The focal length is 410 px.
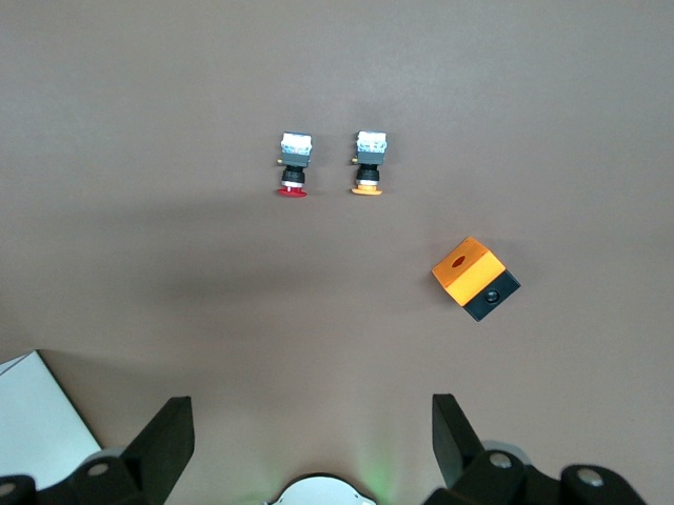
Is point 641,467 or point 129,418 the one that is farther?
point 641,467

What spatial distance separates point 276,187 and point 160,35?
22.5 cm

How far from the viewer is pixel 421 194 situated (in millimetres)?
540

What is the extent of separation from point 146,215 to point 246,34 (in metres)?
0.264

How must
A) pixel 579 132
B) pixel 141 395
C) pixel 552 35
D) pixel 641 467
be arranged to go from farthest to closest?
1. pixel 641 467
2. pixel 141 395
3. pixel 579 132
4. pixel 552 35

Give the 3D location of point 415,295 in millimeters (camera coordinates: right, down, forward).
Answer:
(108, 58, 581)

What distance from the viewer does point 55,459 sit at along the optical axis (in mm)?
553

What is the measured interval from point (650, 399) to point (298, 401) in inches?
21.84

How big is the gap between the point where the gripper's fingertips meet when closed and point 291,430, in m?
0.530

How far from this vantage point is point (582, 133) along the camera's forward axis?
522 mm

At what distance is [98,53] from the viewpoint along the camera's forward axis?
486 mm

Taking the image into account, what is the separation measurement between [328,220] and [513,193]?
25.0cm

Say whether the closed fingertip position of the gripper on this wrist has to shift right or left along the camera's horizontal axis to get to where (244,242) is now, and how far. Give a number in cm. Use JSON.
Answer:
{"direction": "left", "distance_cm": 11.8}

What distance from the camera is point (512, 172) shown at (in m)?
0.534

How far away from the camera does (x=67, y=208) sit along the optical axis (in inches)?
21.19

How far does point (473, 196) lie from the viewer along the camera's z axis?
543 mm

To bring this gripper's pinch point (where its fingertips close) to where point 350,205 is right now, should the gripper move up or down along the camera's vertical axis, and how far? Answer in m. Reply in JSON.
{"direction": "up", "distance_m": 0.124}

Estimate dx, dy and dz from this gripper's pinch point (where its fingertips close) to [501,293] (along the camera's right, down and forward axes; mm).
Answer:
(211, -12, 337)

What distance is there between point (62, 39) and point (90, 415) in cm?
53.1

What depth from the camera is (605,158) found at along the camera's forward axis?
532 mm

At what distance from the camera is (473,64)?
49.6cm

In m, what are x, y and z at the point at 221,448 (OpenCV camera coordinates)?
(-0.189, 0.312, 0.649)

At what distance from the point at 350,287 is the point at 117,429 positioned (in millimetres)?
435

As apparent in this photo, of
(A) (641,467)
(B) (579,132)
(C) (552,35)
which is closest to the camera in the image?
(C) (552,35)

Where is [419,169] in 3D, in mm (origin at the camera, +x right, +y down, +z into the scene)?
(104, -110, 531)

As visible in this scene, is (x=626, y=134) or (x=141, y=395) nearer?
(x=626, y=134)

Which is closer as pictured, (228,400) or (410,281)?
(410,281)
